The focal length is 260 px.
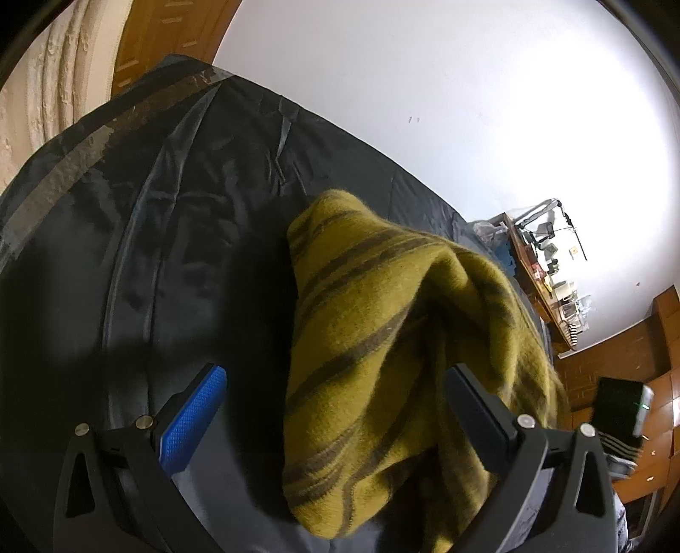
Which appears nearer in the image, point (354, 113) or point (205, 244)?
point (205, 244)

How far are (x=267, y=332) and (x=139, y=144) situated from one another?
0.727 feet

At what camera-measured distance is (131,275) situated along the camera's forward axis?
13.2 cm

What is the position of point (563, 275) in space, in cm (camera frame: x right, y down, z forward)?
(196.1, -8.8, 165.0)

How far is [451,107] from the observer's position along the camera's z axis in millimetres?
1016

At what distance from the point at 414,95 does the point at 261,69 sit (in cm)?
85.0

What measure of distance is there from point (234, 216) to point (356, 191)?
153mm

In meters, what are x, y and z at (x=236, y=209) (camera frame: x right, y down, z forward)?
(-0.090, -0.065, 0.203)

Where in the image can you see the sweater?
[383, 362]

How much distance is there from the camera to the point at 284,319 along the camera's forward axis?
18.8 cm

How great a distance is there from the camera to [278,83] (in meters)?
1.08

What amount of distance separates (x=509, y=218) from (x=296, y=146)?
1717mm

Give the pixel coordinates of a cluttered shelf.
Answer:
[548,272]

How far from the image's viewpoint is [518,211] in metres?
1.38

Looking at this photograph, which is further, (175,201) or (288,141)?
(288,141)

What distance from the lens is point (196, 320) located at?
151 millimetres

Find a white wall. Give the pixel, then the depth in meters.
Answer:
(425, 85), 0.960 meters

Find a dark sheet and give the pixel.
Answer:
(179,221)

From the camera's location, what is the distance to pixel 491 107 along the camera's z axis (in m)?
0.93

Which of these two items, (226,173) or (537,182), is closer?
(226,173)

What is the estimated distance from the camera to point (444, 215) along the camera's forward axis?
0.42m
